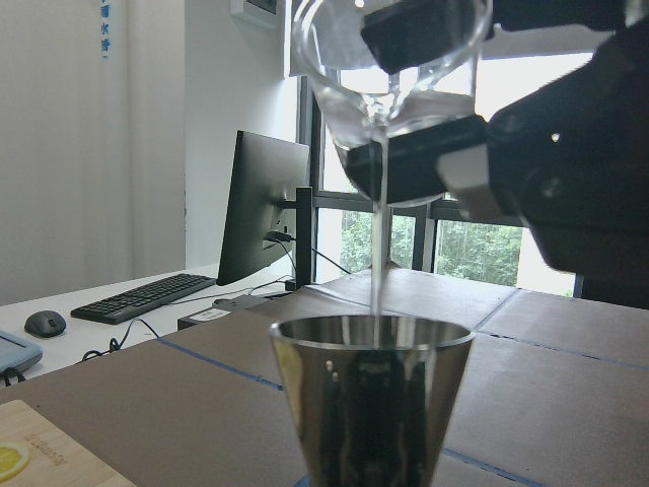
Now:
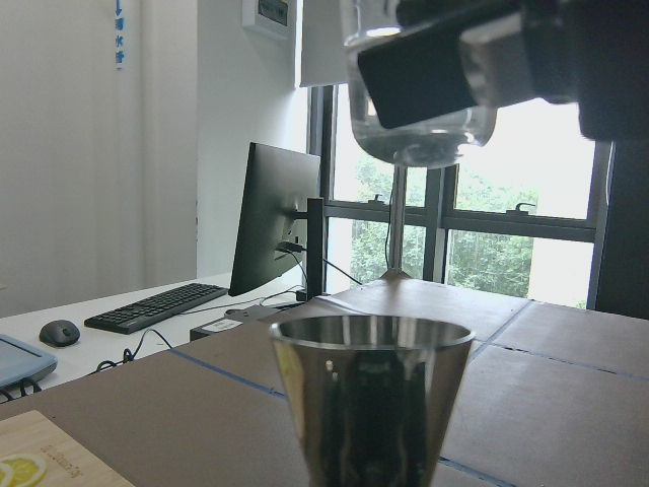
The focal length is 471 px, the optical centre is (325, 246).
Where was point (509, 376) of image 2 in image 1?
[495, 363]
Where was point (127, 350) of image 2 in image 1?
[113, 340]
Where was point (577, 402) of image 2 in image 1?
[561, 387]
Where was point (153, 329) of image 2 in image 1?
[141, 319]
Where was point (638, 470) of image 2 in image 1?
[620, 452]
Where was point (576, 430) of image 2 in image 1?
[560, 414]
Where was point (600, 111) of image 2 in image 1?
moved
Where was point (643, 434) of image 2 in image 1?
[625, 418]
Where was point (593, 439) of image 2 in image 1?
[576, 423]
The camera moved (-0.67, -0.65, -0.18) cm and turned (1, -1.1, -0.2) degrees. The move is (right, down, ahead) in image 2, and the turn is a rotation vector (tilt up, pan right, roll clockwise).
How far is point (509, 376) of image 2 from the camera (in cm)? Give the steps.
Same point in image 1: (495, 363)
Lens distortion: small
With the camera's turn undone = (495, 363) rotated by (-1, 1.1, 0.2) degrees = (506, 373)
Disparity in x = 506 - 509 = -3 px, too small to triangulate
Depth by eye ~ 74.1 cm
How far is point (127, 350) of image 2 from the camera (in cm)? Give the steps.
Same point in image 1: (113, 340)
Lens distortion: small
With the camera's turn undone = (113, 340) rotated by (-1, 1.1, 0.2) degrees = (123, 347)
Disparity in x = 123 - 127 = -4 px, too small to triangulate
Depth by eye ~ 85.6 cm
